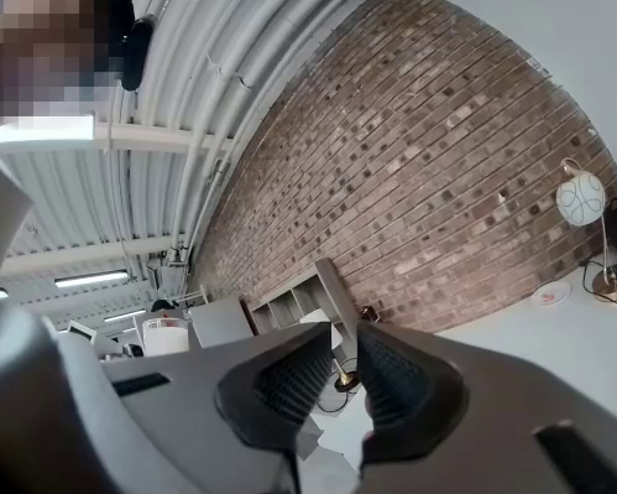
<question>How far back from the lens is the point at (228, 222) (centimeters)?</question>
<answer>around 194.4 centimeters</answer>
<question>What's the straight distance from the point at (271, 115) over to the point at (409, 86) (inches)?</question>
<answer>around 41.3 inches</answer>
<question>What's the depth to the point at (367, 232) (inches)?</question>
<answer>around 34.1 inches</answer>
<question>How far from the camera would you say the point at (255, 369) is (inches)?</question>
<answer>around 2.4 inches</answer>
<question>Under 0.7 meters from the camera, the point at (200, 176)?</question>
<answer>no</answer>
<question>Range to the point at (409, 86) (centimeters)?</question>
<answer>around 57.8 centimeters</answer>
